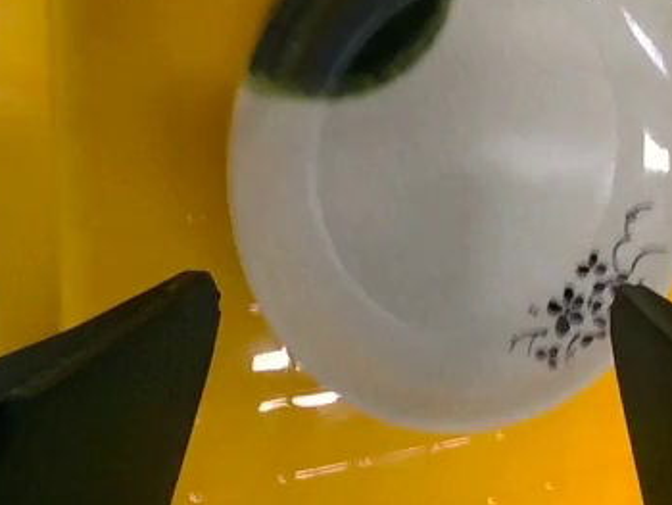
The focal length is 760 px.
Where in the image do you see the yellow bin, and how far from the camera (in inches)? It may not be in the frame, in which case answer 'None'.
column 96, row 31, 7.0 inches
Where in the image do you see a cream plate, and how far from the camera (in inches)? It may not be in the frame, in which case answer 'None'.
column 467, row 148, 7.9 inches
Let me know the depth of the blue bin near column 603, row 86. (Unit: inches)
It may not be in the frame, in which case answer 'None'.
None
